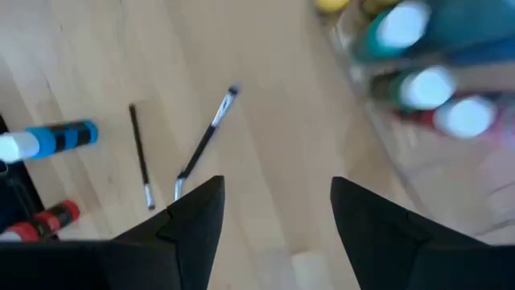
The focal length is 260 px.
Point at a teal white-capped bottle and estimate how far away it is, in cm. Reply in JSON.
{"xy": [38, 142], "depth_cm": 26.4}
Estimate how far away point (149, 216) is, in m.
0.355
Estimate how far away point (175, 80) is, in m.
0.312
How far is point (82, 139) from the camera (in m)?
0.316
